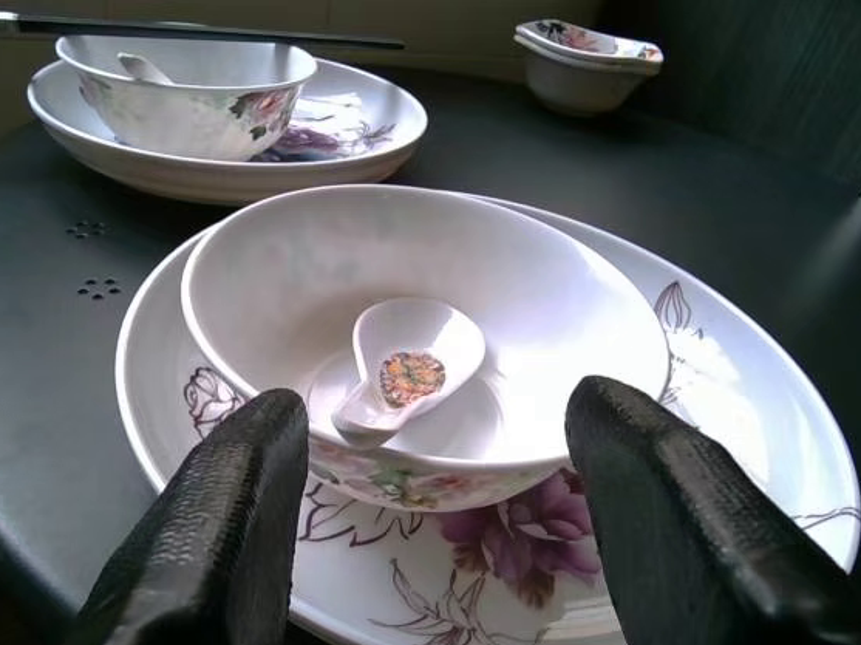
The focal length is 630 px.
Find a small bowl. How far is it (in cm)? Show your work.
Pixel: (226, 109)
Opposite edges: (82, 95), (293, 103)
Size in pixels = √((293 - 82)² + (103 - 95)²) = 211 px
True size ≈ 10.2 cm
Distance from the camera = focal length · true size / size in pixels = 630 · 10.2 / 211 = 30.5 cm
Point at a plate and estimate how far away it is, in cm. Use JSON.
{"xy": [394, 586], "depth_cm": 15.3}
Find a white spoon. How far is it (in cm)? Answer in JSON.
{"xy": [394, 325], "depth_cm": 21.9}
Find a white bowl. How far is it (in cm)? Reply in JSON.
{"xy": [574, 85], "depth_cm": 53.1}
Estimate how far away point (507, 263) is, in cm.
22.3
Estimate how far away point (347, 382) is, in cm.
20.4
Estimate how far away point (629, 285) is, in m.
0.191
